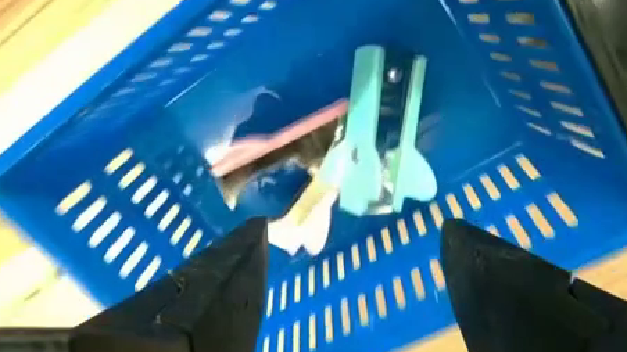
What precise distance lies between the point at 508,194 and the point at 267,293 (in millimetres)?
103

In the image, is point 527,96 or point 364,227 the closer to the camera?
point 527,96

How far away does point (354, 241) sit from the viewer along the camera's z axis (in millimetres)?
182

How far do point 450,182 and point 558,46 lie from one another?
0.078 metres

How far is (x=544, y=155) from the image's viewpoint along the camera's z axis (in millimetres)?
150

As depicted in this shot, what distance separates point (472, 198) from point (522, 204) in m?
0.019

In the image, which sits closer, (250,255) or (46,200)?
(250,255)

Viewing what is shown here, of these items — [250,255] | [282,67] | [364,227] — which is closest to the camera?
[250,255]

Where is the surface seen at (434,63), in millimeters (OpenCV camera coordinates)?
(42, -39, 156)

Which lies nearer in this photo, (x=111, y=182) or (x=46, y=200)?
(x=46, y=200)

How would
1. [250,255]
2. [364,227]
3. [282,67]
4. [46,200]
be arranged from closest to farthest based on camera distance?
[250,255]
[46,200]
[282,67]
[364,227]

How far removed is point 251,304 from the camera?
89 millimetres

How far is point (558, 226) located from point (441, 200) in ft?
0.153

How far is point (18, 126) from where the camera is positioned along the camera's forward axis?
18.3 centimetres

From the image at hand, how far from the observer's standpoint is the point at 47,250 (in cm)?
13.4

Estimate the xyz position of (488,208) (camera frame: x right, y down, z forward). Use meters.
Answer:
(0.060, 0.011, 0.153)

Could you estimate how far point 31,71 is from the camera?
6.80 inches

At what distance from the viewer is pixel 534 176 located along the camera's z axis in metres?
0.150

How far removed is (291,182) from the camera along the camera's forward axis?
17.1 cm

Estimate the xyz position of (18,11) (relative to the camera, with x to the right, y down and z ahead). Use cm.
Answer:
(-10.8, -6.0, 16.2)

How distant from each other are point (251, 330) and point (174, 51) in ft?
0.249

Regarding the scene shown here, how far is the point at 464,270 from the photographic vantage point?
92 mm

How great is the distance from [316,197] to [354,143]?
0.024 meters
